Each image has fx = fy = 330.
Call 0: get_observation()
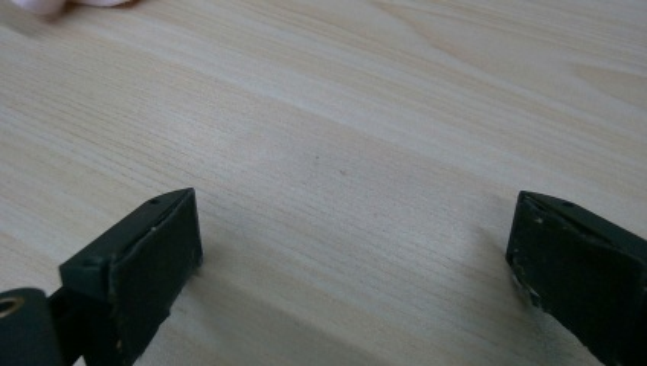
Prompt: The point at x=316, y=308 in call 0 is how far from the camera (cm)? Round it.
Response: 9cm

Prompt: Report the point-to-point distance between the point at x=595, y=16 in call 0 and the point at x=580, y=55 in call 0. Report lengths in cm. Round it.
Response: 3cm

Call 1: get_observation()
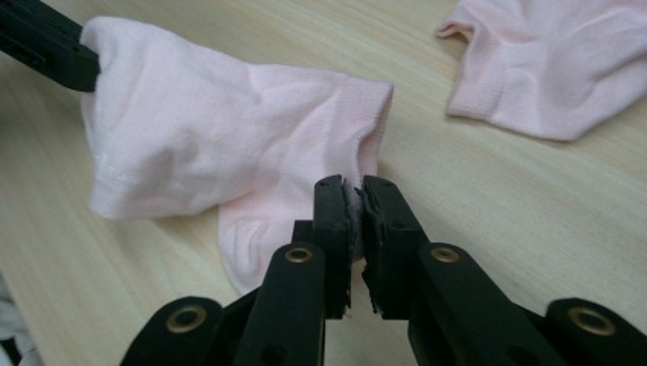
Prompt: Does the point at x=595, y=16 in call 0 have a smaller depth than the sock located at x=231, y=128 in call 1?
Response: nope

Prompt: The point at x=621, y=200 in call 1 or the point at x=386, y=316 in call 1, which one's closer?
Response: the point at x=386, y=316 in call 1

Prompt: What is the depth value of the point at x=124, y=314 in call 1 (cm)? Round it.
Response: 14cm

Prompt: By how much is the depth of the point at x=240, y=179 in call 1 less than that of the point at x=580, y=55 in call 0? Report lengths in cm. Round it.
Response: 2cm

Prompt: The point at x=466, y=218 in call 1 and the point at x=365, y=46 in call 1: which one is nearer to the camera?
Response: the point at x=466, y=218 in call 1

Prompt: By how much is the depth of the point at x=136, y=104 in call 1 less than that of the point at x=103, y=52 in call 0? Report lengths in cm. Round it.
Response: 3cm

